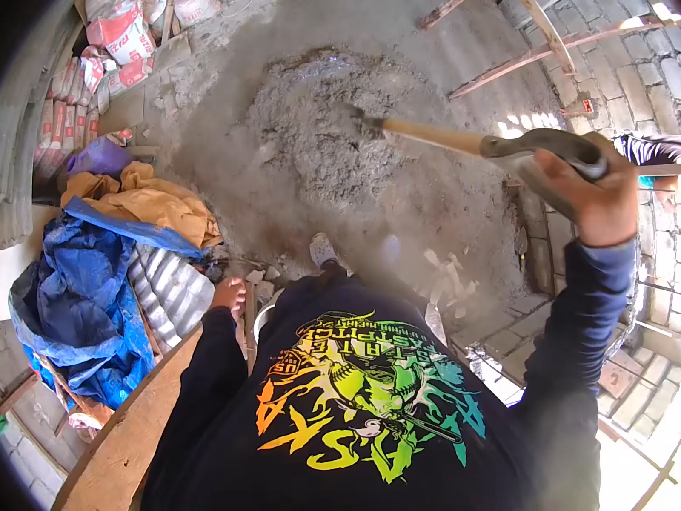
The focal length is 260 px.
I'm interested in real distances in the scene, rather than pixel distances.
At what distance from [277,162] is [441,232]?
39.13 inches

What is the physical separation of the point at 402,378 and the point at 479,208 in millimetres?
1475

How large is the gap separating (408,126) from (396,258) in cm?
100.3

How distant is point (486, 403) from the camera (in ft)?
0.67

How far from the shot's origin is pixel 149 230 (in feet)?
2.95

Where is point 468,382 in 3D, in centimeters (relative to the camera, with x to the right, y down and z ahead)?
(13.9, 14.0, 24.0)

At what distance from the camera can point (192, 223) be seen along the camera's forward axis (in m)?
1.12

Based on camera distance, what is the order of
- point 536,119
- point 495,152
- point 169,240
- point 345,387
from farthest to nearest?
point 536,119, point 169,240, point 495,152, point 345,387

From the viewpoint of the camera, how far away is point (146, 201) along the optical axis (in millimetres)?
939

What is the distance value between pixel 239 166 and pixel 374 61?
3.230 feet

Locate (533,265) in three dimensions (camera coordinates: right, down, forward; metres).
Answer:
(1.328, 0.066, 1.452)

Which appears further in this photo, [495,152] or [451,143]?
[451,143]

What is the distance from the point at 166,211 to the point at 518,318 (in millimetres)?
1978

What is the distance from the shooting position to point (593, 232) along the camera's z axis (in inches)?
5.28

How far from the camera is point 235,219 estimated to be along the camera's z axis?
1345 mm

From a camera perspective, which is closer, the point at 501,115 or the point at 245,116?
the point at 245,116

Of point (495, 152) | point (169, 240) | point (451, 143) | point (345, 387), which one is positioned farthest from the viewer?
point (169, 240)

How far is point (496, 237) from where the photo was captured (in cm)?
145.4

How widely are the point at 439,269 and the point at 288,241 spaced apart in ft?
2.84

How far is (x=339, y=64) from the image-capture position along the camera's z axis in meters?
1.14

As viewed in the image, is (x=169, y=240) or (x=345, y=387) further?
(x=169, y=240)

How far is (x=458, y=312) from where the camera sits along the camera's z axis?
4.876 ft

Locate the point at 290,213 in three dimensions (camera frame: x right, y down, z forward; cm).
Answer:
(-26.7, -22.2, 137.3)
